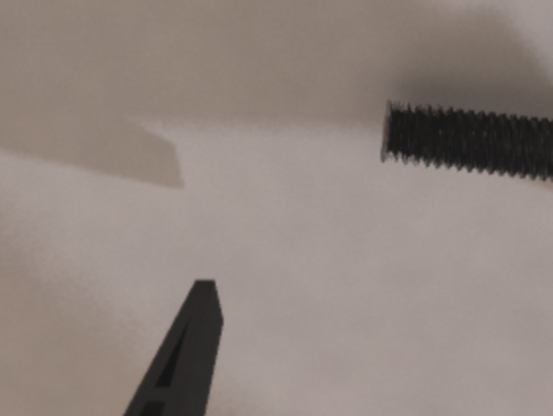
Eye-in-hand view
Q1. How much distance lies between point <128, 299> and point <442, 375>, point to point, in cm? A rough figure will do. Digits only.
A1. 8

Q2. Of point <128, 299> and point <481, 199>, which has the smaller depth?
A2. point <481, 199>

Q3. How much depth separates point <234, 130> from point <442, 375>, in cm? A rough figure will do. Digits only.
A3. 5

Q4. Determine whether point <40, 134> is located at a distance greater than 37 cm from the camera. Return a boolean.
A4. false

Q5. Need depth of point <183, 171> from the camera. I need it in cm. A rough figure will do. Digits only.
A5. 18

Q6. Point <481, 199> and point <234, 130>: distance, in cm? A rough figure will do. Digits only.
A6. 5

Q7. how far is it point <183, 171> to point <40, 134>
I need it in cm. A rough figure will do. Digits only.
A7. 3

